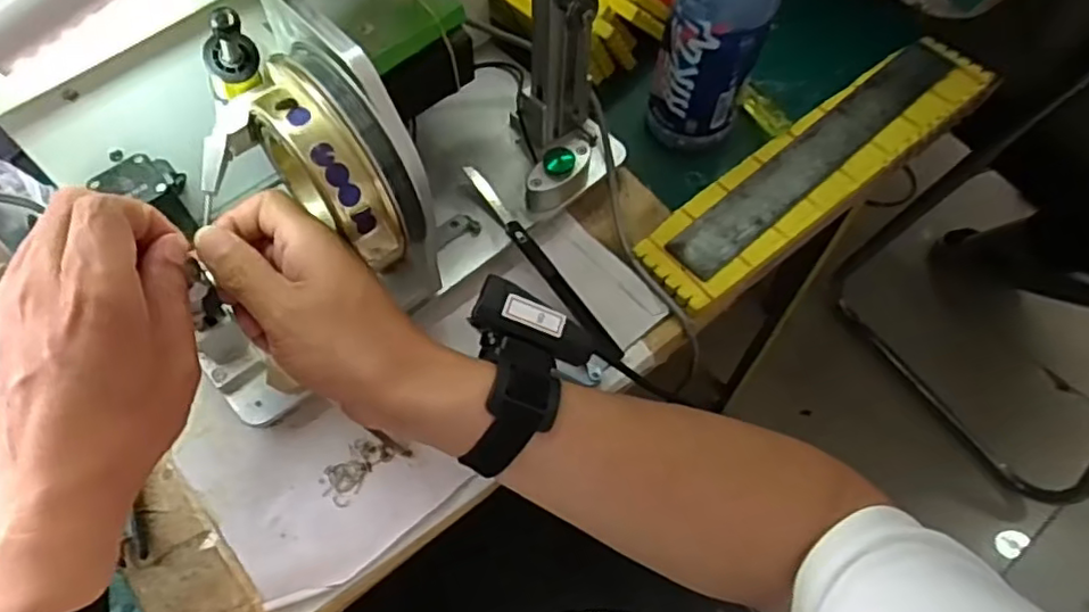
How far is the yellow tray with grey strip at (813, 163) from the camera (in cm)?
53.5
